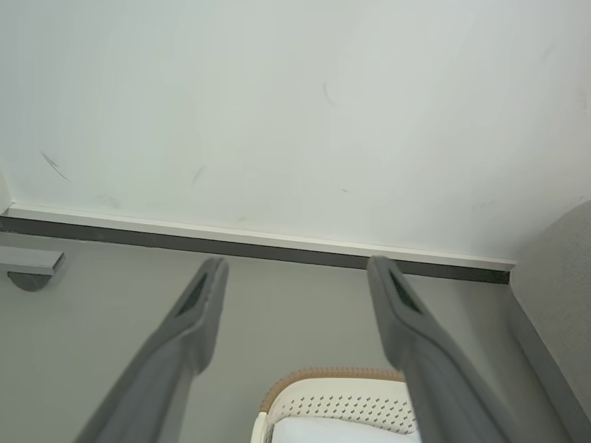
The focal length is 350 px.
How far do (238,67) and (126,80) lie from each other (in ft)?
0.591

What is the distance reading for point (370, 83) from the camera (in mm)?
560

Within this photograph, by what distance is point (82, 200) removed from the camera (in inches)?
26.50

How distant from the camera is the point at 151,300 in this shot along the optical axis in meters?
0.633

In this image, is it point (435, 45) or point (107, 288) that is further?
point (107, 288)

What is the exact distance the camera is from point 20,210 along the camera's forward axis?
26.13 inches

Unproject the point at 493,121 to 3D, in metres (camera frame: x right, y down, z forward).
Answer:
(0.338, -0.171, 0.600)

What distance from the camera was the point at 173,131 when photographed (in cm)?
59.7

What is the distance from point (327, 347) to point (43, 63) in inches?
25.86

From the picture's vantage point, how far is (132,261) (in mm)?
698

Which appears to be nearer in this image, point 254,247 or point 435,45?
point 435,45

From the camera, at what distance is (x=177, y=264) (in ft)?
2.339

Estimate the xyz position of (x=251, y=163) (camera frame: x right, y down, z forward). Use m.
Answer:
(-0.081, -0.106, 0.637)

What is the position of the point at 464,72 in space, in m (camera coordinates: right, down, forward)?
(0.263, -0.234, 0.552)

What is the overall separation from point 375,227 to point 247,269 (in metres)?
0.286

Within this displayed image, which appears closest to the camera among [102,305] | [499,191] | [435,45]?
[435,45]

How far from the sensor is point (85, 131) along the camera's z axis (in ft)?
1.944

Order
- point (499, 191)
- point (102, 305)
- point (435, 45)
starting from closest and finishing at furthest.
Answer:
point (435, 45) → point (102, 305) → point (499, 191)

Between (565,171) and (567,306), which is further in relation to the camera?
(565,171)

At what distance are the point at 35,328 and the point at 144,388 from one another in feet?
2.132

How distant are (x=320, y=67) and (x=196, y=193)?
1.052 feet

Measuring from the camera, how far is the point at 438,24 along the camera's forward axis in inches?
20.21

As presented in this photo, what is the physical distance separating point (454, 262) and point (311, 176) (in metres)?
0.395
